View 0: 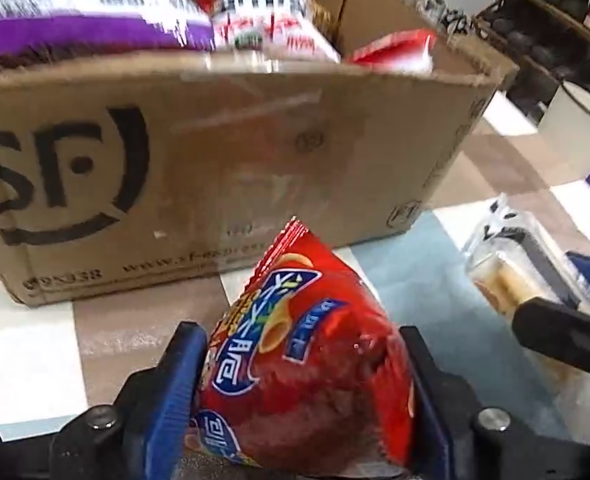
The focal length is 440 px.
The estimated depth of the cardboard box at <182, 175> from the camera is 0.14 m.
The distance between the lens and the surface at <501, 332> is 0.23 m.
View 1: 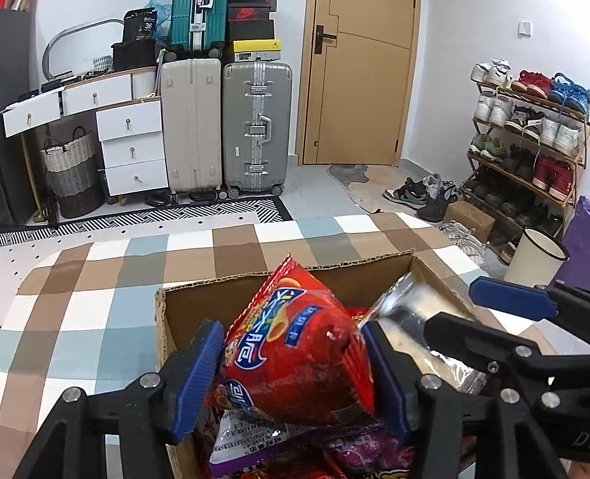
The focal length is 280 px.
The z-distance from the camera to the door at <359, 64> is 2.06 m.
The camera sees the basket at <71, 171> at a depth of 1.37 m.
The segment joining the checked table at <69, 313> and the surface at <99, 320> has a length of 0.06 m.
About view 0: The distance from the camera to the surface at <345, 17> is 0.27 m.
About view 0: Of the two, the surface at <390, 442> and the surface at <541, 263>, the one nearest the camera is the surface at <390, 442>.
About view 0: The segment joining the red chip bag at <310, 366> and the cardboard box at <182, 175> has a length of 0.08 m.
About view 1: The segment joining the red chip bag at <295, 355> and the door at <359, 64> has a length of 2.56 m.
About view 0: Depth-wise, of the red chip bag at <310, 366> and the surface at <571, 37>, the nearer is the red chip bag at <310, 366>.
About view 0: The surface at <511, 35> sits 1.55 m from the camera.
